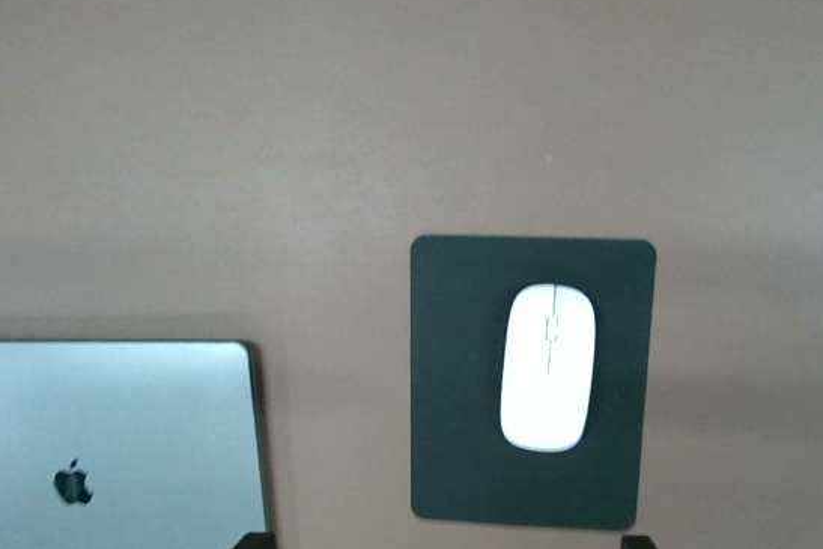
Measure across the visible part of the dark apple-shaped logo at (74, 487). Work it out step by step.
True span ≈ 3.2 cm
Endpoints: (62, 469), (86, 504)
Apparent span = √((86 - 62)² + (504 - 469)²) = 42 px
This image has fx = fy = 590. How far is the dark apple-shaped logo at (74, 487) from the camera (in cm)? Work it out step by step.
Distance from the camera = focal length × true span / apparent span = 590 × 3.2 / 42 = 45.0 cm
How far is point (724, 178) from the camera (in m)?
0.373
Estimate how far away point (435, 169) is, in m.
0.387
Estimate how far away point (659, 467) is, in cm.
41.4
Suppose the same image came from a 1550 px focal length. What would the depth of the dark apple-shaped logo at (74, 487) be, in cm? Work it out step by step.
Distance from the camera = focal length × true span / apparent span = 1550 × 3.2 / 42 = 118.1 cm
